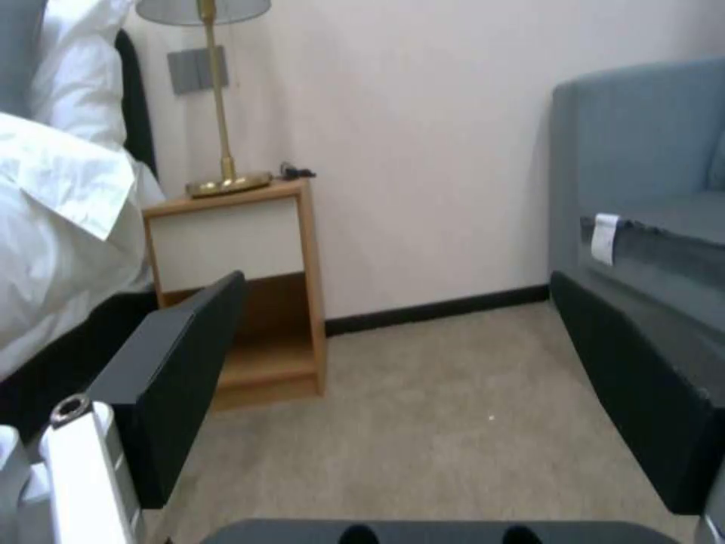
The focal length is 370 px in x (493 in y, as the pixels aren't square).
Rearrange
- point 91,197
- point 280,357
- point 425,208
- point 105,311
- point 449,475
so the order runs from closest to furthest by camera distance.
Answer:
point 91,197 → point 449,475 → point 105,311 → point 280,357 → point 425,208

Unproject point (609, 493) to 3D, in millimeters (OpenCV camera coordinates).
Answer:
(439, 294, 663)

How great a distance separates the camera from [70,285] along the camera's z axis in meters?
0.66

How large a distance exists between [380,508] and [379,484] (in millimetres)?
49

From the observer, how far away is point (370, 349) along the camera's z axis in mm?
1222

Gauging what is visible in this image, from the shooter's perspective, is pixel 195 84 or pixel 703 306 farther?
pixel 195 84

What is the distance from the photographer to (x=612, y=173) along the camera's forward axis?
3.647ft

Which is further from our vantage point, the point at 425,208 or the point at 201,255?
the point at 425,208

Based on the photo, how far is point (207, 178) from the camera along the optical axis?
1.20 m

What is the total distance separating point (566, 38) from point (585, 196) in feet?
1.32

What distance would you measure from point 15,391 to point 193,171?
720 millimetres

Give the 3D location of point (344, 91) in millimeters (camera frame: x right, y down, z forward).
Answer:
(-68, -442, 1186)

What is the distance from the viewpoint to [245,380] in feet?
3.32

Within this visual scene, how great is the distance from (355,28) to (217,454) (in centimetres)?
99.0

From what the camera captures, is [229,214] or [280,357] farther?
[280,357]

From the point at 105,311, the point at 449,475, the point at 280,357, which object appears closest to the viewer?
the point at 449,475

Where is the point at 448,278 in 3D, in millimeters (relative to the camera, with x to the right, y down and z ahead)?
(298, 7, 1331)

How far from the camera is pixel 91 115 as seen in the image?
956 mm

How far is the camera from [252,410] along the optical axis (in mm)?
1001

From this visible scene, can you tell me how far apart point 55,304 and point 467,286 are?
1.15 metres

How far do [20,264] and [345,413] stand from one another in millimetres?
675

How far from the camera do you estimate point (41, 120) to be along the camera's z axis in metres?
0.89

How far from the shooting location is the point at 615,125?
1095 millimetres
